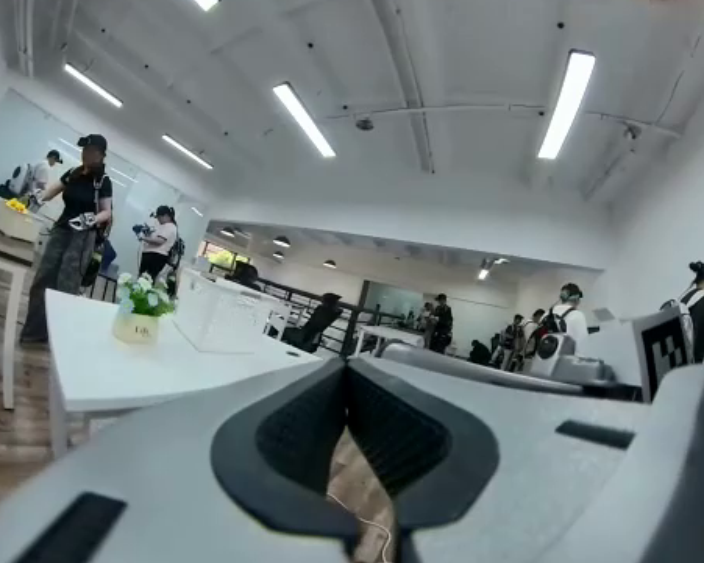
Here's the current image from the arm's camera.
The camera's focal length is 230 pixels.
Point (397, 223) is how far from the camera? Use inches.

Seen from the camera, point (397, 223) lies at a depth of 145.8in.

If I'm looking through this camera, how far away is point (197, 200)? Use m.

In this image, the depth of point (197, 200) is roughly 5.153m.

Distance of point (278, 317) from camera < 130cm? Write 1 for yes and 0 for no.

0

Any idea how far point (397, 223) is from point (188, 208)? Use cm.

As the crow flies, point (397, 223) to point (188, 208) is 516.8cm.

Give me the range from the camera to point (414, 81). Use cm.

From the lens, point (414, 81) is about 189.7cm away.

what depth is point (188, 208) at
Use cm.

The z-distance from the camera to point (188, 208) is 501.9cm.

